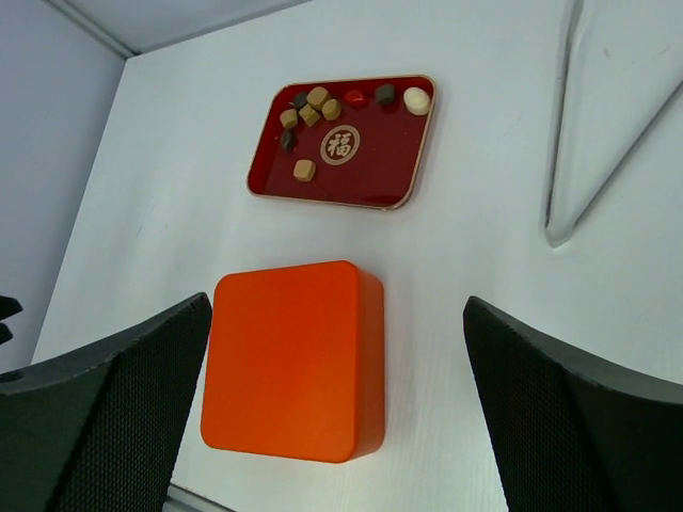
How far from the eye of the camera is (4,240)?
70.3 centimetres

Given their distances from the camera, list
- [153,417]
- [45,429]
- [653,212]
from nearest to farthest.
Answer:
[45,429] → [153,417] → [653,212]

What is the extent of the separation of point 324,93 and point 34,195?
22.63 inches

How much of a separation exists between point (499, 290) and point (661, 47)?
268 millimetres

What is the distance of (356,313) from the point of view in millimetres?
382

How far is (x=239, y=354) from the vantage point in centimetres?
42.7

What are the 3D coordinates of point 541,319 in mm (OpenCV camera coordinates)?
(174, 56, 365)

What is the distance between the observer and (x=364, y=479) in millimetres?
401

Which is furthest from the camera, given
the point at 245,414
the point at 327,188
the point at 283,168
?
the point at 283,168

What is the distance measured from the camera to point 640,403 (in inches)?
2.43

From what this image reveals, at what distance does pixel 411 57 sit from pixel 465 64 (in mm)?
73

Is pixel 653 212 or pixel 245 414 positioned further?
pixel 245 414

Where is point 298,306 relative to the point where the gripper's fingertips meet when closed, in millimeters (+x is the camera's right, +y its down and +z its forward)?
(-41, 32, 261)

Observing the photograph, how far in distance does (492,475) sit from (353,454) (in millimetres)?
119

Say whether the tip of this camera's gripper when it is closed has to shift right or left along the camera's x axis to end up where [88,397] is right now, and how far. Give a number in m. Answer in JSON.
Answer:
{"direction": "left", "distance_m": 0.046}

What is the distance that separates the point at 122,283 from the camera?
2.150 feet

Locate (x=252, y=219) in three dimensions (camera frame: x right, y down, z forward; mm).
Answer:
(-122, -49, 561)

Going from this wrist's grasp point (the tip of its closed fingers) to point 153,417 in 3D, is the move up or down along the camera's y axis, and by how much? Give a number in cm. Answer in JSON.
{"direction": "down", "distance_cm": 2.3}

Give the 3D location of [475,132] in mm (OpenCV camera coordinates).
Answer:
(141, -131, 443)

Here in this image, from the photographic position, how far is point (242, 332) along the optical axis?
43.3 cm

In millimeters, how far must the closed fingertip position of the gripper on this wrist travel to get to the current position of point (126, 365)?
73

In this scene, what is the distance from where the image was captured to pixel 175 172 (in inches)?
26.33

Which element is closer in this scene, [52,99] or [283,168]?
[283,168]

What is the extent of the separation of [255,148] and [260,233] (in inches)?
4.61

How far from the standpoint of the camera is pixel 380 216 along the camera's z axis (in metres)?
0.470

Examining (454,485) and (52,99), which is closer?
(454,485)

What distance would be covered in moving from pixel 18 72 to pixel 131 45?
0.706 ft
